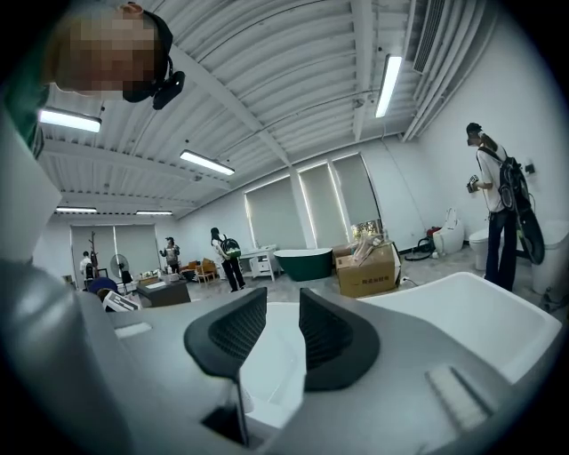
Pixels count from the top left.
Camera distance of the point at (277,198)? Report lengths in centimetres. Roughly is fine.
364 cm

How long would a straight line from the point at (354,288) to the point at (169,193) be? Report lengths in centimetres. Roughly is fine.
497 cm

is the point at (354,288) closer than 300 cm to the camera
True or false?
true

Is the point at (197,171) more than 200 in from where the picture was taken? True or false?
false

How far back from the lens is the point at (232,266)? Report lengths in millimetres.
2602 mm

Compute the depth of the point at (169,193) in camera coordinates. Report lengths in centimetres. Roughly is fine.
328 cm

